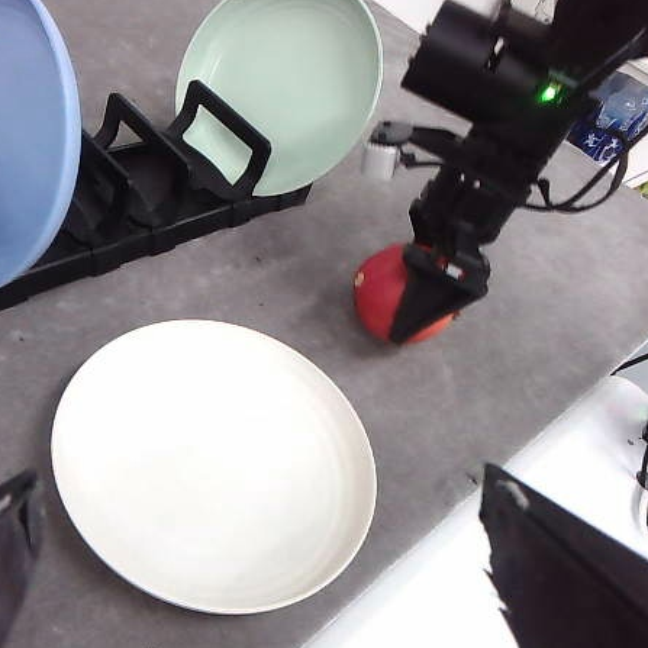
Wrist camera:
true width of the white plate seen at (213, 460)	19.9 centimeters
distance between the black plastic dish rack seen at (150, 194) and the white plate seen at (213, 460)	24.3 centimeters
depth order the pale green round plate seen at (289, 50) vs the white plate seen at (213, 460) - farther	the pale green round plate
